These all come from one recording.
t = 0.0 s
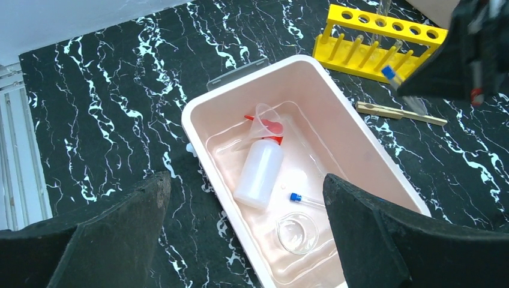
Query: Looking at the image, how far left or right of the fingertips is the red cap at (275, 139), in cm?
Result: 4.6 cm right
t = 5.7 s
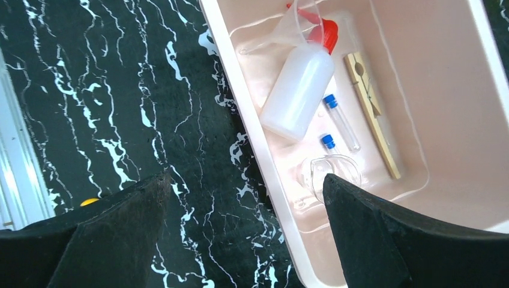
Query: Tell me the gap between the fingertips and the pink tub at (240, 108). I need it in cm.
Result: ~6.8 cm
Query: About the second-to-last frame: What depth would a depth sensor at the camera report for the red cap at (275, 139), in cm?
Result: ~44.3 cm
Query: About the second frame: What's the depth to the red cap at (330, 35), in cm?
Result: ~30.5 cm
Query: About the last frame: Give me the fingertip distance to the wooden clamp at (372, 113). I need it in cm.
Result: ~26.2 cm
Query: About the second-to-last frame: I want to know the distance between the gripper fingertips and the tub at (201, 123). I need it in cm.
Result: ~24.8 cm
